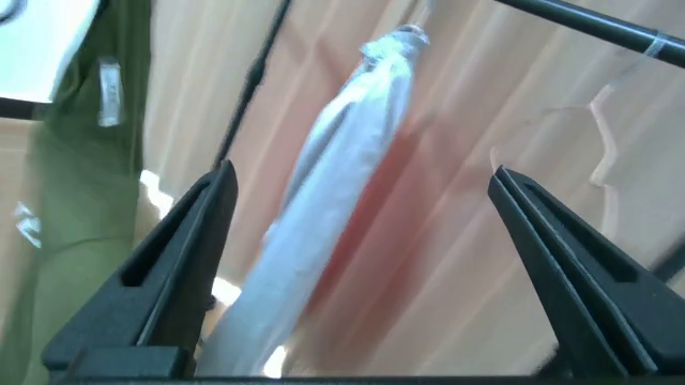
**Question:** Give the 3D distance separating the spot at (344, 65) and the spot at (398, 212). Use cm.
**Answer:** 37.0

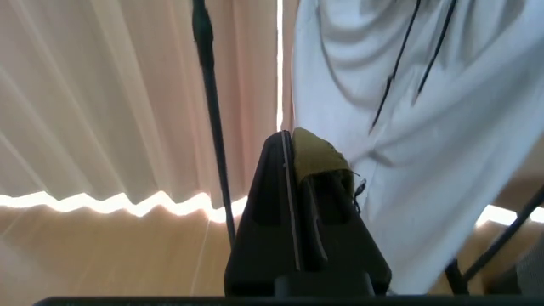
**Question:** Give the 3D distance separating the spot at (424, 212) and the spot at (371, 167). Use cm.
**Answer:** 13.7

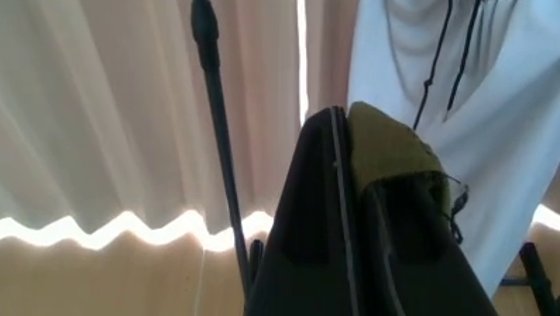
**Question:** Give the 3D distance separating the spot at (105, 305) and the spot at (109, 178). Use cm.
**Answer:** 32.6

